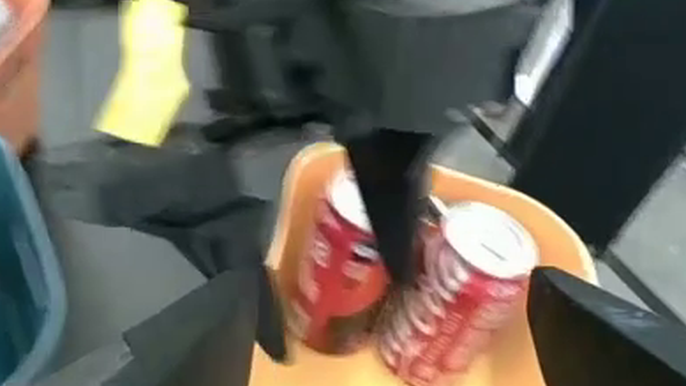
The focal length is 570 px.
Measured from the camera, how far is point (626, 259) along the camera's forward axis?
1773 millimetres

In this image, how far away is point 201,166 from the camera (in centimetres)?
16.4

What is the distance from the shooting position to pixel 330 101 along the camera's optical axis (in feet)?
0.636

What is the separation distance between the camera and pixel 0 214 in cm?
31.2

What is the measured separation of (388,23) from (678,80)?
1.333 m

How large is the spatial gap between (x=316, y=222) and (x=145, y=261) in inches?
5.69

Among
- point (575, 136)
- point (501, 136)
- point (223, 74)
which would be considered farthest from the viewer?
point (501, 136)

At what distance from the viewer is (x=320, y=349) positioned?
0.380 m

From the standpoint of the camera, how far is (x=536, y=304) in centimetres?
10.2

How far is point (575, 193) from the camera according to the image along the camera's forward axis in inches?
58.45

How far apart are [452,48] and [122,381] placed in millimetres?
125

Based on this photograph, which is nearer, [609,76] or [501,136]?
[609,76]

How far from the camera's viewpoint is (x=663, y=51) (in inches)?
47.51

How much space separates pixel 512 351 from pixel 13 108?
380 millimetres

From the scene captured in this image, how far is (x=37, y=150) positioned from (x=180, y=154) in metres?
0.364

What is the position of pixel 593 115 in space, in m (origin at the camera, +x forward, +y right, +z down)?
(1.307, 0.570, -0.177)

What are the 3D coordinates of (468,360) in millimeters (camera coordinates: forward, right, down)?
(357, 78, 105)

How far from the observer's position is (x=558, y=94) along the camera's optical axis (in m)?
1.266

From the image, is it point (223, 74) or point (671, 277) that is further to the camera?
point (671, 277)

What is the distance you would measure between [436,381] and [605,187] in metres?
1.285

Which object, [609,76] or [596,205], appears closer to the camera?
[609,76]

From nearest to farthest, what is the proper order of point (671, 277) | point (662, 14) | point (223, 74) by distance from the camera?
point (223, 74), point (662, 14), point (671, 277)

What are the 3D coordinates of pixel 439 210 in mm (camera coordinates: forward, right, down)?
(344, 58, 11)
